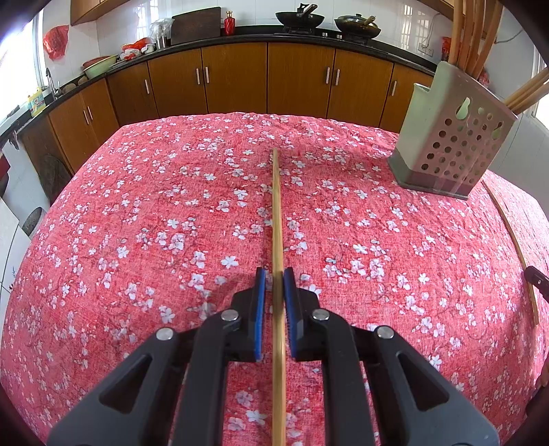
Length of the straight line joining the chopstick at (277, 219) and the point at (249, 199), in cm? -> 3.4
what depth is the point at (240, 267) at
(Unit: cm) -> 13.7
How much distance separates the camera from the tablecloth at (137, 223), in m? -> 0.156
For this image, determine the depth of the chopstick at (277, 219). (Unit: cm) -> 15.7
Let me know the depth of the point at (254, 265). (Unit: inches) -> 5.4
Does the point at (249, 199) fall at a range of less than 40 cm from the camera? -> yes
